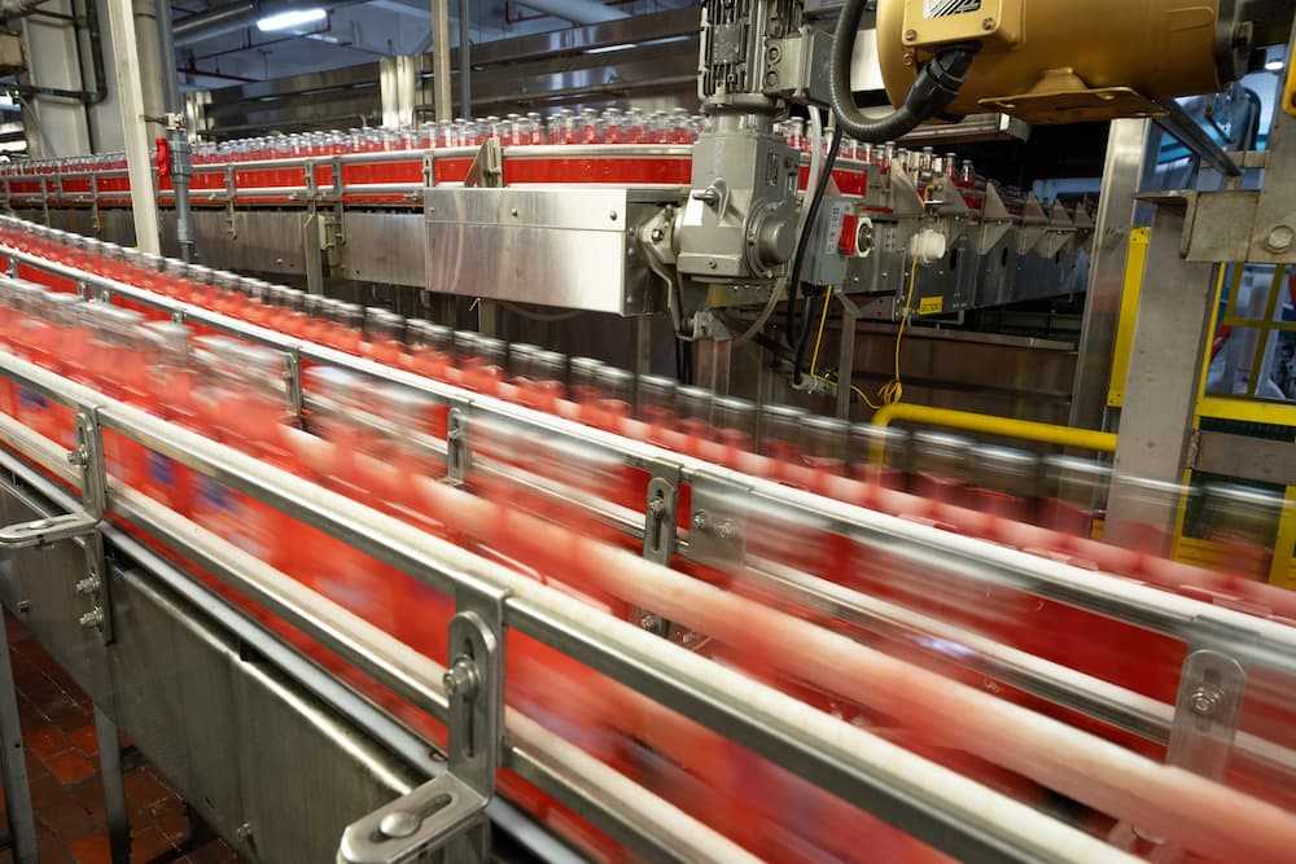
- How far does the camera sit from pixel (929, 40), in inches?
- About 38.5 inches
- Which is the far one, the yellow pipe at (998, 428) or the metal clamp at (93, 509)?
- The yellow pipe
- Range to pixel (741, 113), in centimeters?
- About 138.8 centimeters
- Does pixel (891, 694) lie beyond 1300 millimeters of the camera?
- No
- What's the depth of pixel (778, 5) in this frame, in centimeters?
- About 135.6 centimeters
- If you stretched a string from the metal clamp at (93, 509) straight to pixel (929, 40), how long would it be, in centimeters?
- About 92.1 centimeters
